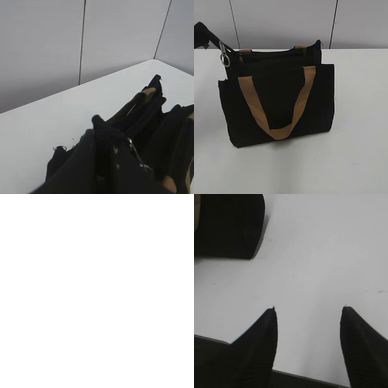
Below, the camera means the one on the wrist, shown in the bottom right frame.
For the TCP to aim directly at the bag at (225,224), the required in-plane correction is 149 millimetres to the left and 17 millimetres up.
